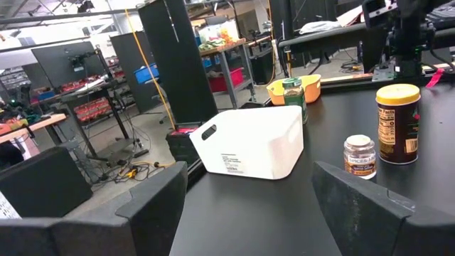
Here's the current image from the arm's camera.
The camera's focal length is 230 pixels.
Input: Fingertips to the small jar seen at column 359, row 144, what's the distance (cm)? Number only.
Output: 26.5
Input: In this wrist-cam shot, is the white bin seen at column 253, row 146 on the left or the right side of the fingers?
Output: right
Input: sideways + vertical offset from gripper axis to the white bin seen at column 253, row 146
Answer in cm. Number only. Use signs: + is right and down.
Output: [2.7, 9.4]
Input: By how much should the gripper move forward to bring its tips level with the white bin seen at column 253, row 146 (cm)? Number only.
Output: 23.9
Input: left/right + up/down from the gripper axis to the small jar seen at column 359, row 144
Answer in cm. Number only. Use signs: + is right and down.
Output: [16.8, 7.1]
